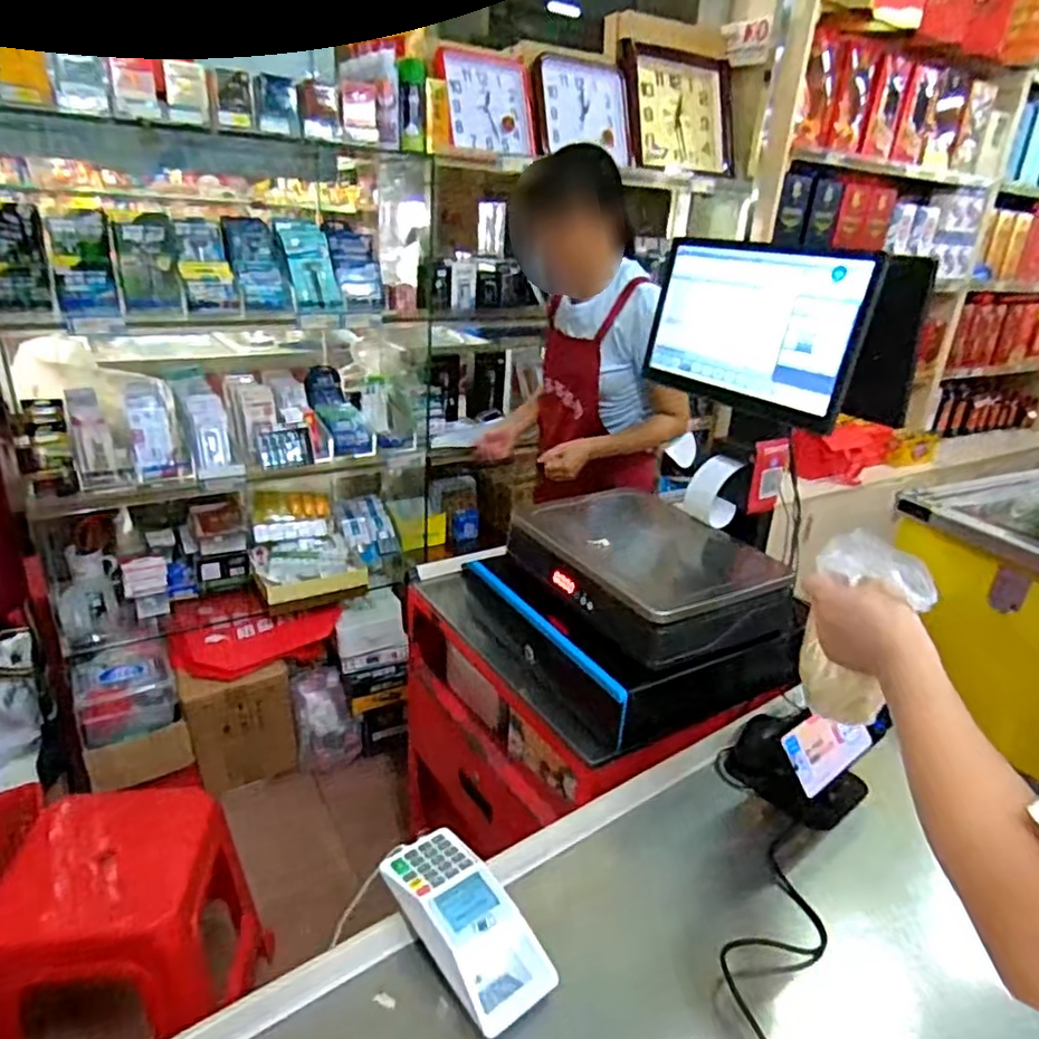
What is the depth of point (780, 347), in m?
1.003
